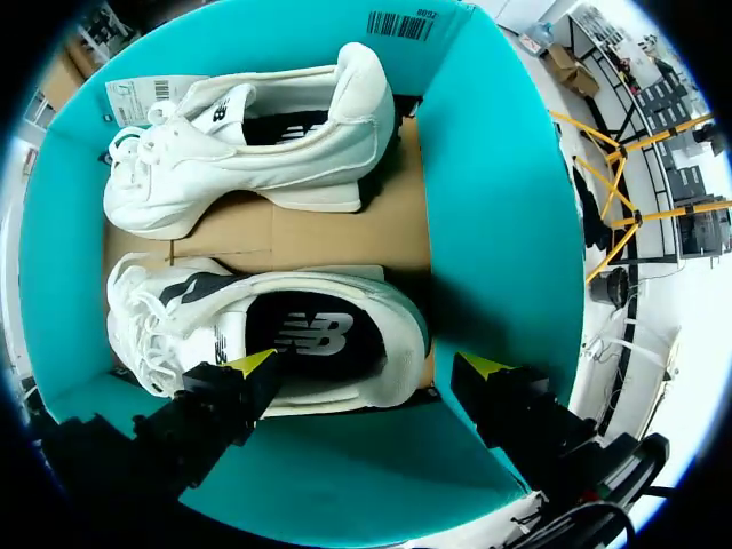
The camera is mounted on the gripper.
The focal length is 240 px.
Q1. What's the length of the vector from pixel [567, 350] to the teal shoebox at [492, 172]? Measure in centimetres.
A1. 9.6

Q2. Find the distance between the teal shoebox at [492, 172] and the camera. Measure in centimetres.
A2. 11.1

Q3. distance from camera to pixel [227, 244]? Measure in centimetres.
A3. 19.2

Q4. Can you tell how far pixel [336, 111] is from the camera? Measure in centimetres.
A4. 9.9

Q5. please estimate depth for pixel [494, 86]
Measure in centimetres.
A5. 8.9

